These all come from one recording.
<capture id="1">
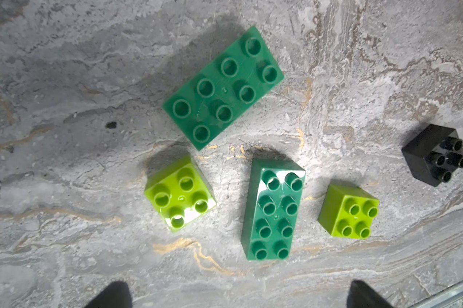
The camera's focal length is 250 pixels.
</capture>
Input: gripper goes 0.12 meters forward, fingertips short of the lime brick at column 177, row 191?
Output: No.
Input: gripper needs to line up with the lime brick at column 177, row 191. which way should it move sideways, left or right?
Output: Left.
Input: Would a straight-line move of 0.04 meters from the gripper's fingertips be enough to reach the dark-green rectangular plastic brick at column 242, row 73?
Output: No.
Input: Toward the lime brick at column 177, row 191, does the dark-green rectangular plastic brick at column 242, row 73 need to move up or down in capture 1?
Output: Down.
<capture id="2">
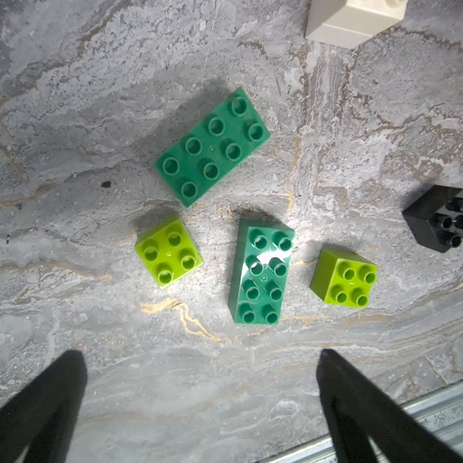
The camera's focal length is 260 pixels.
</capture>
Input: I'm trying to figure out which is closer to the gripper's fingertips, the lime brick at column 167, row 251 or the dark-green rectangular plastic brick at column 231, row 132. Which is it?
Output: The lime brick.
